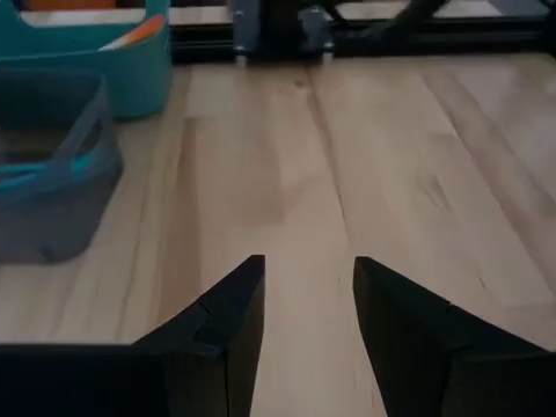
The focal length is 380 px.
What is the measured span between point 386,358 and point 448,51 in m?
0.511

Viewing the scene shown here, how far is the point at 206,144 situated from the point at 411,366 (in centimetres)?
32.4

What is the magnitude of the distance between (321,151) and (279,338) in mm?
188

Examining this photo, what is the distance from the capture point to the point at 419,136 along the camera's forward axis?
37.5 centimetres

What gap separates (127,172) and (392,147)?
0.249m

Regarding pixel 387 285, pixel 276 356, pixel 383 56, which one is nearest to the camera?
pixel 387 285

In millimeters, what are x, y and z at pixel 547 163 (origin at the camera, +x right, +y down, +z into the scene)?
(253, -42, 347)

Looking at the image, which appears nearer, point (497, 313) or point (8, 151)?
point (497, 313)

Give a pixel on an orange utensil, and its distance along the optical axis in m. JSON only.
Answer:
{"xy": [134, 31], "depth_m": 0.409}

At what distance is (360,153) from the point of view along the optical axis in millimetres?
357

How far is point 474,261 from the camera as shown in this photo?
27.6cm

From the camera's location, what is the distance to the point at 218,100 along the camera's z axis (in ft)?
1.372

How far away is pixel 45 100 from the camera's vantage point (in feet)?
1.086

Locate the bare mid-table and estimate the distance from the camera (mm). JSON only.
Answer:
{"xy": [308, 304], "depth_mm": 252}

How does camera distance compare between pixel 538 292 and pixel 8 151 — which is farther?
pixel 8 151

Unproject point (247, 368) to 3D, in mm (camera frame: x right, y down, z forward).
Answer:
(-6, 33, 78)

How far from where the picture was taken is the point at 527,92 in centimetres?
43.0

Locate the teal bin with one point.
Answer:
[48,46]

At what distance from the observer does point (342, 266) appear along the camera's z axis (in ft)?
0.894

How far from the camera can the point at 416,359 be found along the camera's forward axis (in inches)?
2.71
